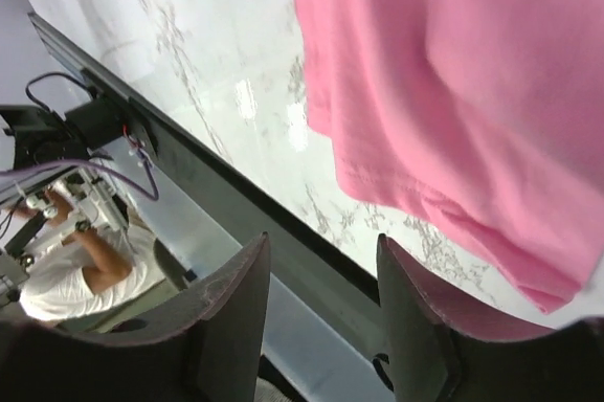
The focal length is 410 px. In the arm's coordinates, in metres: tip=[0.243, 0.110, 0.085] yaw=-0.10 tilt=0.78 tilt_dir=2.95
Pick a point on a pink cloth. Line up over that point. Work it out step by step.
Pink cloth: pixel (484, 70)
Spot straight below the gripper: (443, 145)
Error right in the image ≈ 0.009 m
Error up in the image ≈ 0.043 m
Image right, in the arm's axes = (cos(yaw), sin(yaw)) = (cos(-0.10), sin(-0.10)) = (0.995, -0.100)
Image up, in the arm's axes = (-sin(yaw), cos(yaw)) = (0.100, 0.995)
Move = error right * image right + error up * image up = 0.009 * (0.995, -0.100) + 0.043 * (0.100, 0.995) = (0.013, 0.042) m
Target = tip + move = (0.243, 0.110) + (0.013, 0.042) = (0.256, 0.152) m
Length of the move = sqrt(0.013^2 + 0.042^2) = 0.044 m
Lined up before moving (within 0.02 m)? 0.044 >= 0.02, so no
